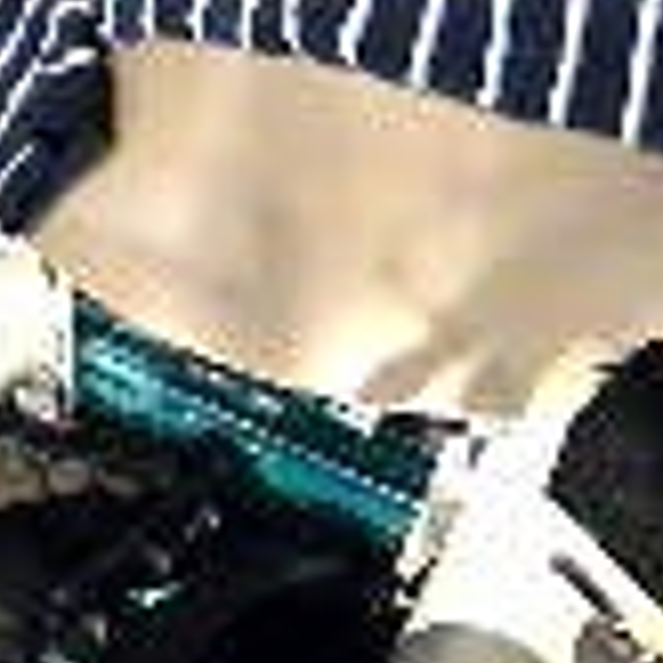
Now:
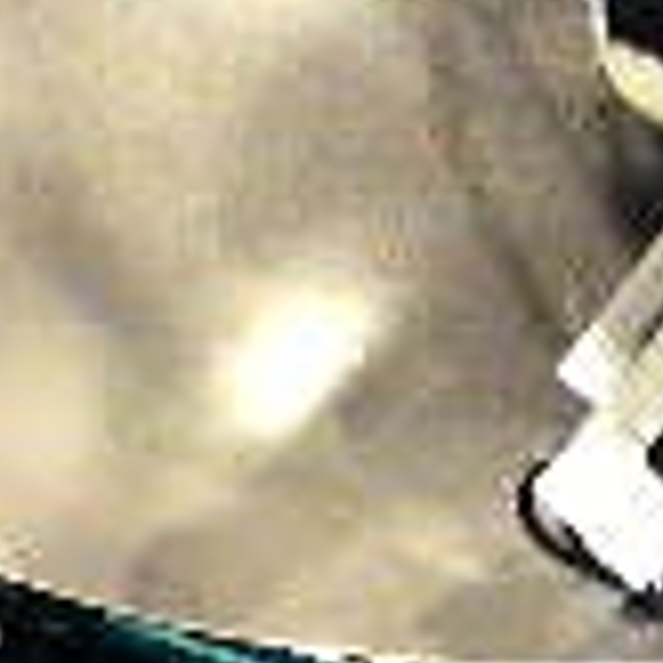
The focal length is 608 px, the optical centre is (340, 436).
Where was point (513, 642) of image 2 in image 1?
[503, 394]
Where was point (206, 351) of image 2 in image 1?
[412, 262]
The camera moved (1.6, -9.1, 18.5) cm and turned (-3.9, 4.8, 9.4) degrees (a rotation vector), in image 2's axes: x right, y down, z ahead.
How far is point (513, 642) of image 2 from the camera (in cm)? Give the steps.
In image 1: (503, 394)
Lens distortion: too large to triangulate
Depth by eye ≈ 11.2 cm
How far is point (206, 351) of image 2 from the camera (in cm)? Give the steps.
In image 1: (412, 262)
Lens distortion: small
With the camera's turn undone = (412, 262) rotated by (3.9, -4.8, -9.4) degrees = (329, 212)
Shift in y = 212 - 351 = -139 px
Pixels from centre = 212 - 436 = -224 px
Depth = (focal length × move down - pixels from centre × move ahead) / shift = (608 × (-9.1) - (-224) × 18.5) / (-139) = (-5532.8 - (-4144)) / (-139) = -1388.8 / (-139) = 10.0 cm
